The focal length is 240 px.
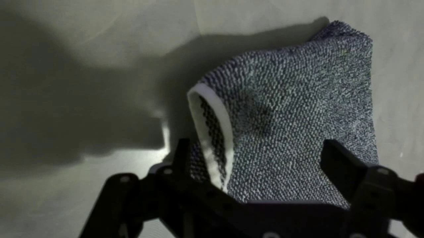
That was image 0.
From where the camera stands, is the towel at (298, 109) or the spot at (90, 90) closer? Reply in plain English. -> That's the spot at (90, 90).
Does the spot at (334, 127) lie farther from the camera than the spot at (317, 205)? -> Yes.
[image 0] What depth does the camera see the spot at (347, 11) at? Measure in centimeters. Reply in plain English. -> Around 25.8 centimetres.
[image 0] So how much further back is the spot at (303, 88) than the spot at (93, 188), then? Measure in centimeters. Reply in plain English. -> Estimated 3.5 centimetres.
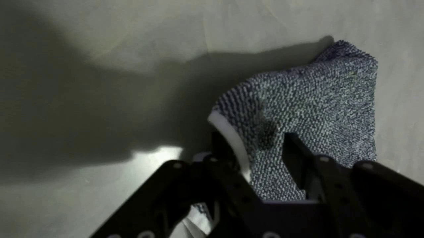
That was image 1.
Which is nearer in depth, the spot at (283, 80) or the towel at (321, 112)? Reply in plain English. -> Should be the spot at (283, 80).
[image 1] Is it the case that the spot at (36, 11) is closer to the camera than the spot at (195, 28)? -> Yes.
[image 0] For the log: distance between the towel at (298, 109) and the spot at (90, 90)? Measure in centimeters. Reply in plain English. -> 14.9 centimetres or so.
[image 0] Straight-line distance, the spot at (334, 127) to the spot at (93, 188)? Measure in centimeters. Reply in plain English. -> Just about 20.7 centimetres.
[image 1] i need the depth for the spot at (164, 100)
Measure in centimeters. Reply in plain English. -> Somewhere near 15.9 centimetres.
